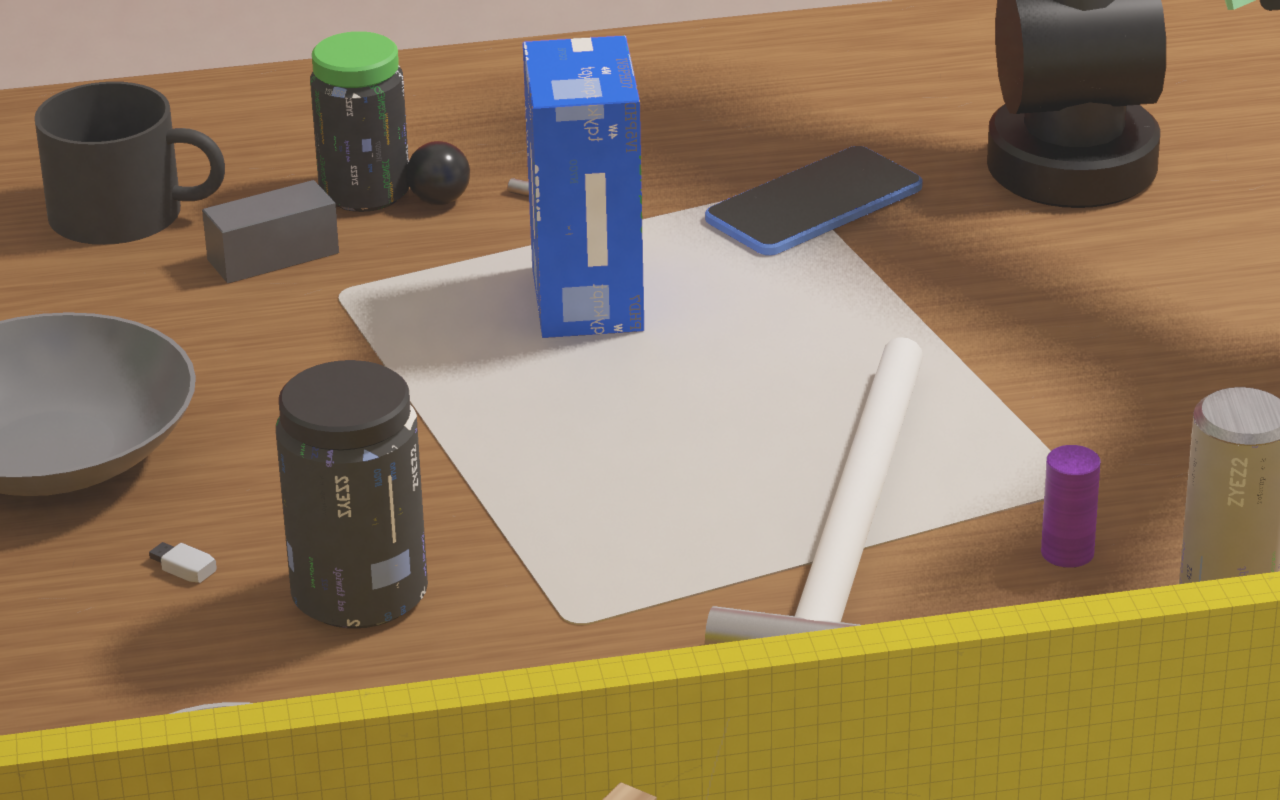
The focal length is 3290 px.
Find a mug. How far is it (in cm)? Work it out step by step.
Position in the image: (115, 162)
Endpoints: (41, 171), (219, 148)
Size in pixels = √((219 - 41)² + (171 - 148)²) = 179 px
Actual size ≈ 11.8 cm
Depth = focal length · actual size / size in pixels = 3290 · 11.8 / 179 = 216.9 cm
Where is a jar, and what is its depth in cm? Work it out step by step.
Position in the image: (359, 120)
Endpoints: (353, 32), (365, 211)
Size in pixels = √((365 - 353)² + (211 - 32)²) = 179 px
Actual size ≈ 11.9 cm
Depth = focal length · actual size / size in pixels = 3290 · 11.9 / 179 = 218.7 cm
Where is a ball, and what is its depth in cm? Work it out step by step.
Position in the image: (438, 173)
Endpoints: (416, 150), (460, 195)
Size in pixels = √((460 - 416)² + (195 - 150)²) = 63 px
Actual size ≈ 4.2 cm
Depth = focal length · actual size / size in pixels = 3290 · 4.2 / 63 = 219.3 cm
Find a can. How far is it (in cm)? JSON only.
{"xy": [1233, 487], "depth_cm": 173.0}
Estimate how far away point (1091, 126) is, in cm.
218.1
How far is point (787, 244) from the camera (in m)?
2.14
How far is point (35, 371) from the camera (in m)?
2.01
